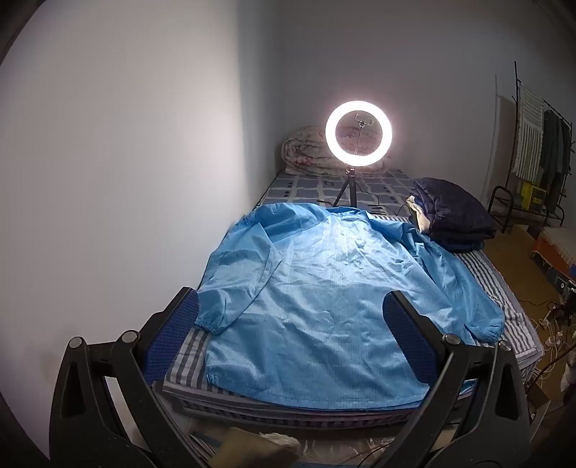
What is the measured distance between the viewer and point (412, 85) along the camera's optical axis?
1484mm

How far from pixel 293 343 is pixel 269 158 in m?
1.097

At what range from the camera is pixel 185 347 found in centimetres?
39.0

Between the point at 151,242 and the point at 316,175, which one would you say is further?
the point at 316,175

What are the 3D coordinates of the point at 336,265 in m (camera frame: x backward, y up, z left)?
(-0.634, -0.105, -0.138)

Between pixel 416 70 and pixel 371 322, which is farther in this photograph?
pixel 416 70

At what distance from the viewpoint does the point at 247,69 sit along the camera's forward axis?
0.786m

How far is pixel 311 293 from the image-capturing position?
540mm

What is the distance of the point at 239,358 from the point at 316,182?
114.7 centimetres

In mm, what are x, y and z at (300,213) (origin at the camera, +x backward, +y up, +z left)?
(-824, 59, -42)

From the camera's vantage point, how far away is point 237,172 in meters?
0.828

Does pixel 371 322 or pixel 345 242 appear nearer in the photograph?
pixel 371 322

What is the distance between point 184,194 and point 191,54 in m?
0.379

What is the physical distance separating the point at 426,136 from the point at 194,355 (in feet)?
7.505

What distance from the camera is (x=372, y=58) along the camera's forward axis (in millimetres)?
1437

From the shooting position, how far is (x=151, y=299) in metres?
0.379

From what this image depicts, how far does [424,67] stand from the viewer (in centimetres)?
136.1
